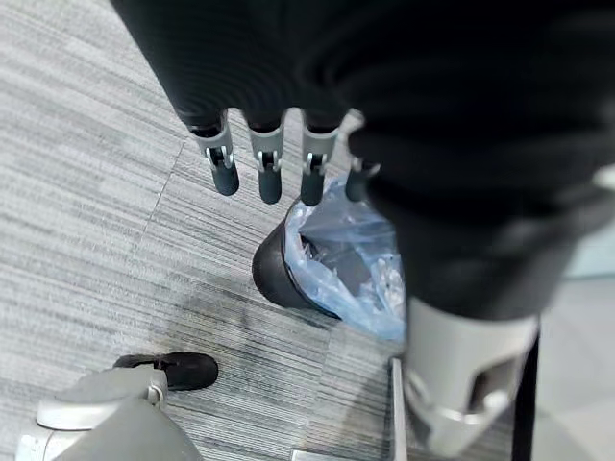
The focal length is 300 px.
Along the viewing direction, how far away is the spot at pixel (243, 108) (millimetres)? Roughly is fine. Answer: ~87 millimeters
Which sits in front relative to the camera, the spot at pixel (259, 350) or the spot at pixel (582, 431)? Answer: The spot at pixel (259, 350)
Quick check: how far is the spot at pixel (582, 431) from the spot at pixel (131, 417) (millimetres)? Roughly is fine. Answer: ~950 millimeters
